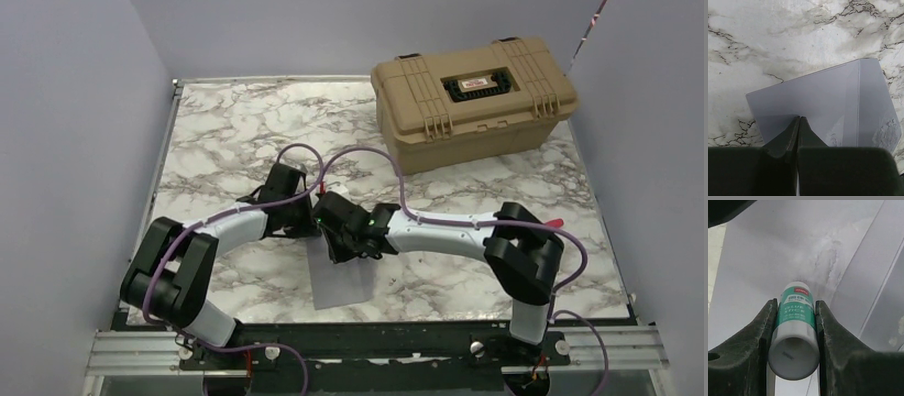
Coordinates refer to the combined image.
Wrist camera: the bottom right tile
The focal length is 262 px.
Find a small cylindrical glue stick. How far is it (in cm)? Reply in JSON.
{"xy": [794, 334], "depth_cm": 9.9}
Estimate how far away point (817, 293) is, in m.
0.18
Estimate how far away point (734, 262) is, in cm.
18.4
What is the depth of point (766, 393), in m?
0.10
